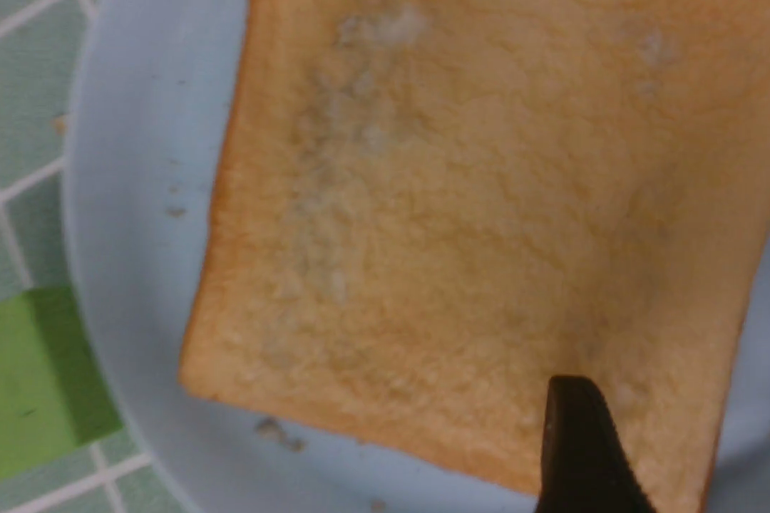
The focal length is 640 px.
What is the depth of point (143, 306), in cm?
15.2
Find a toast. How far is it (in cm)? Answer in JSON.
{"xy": [505, 162], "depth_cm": 12.7}
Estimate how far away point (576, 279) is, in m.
0.126
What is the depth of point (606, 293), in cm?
12.6
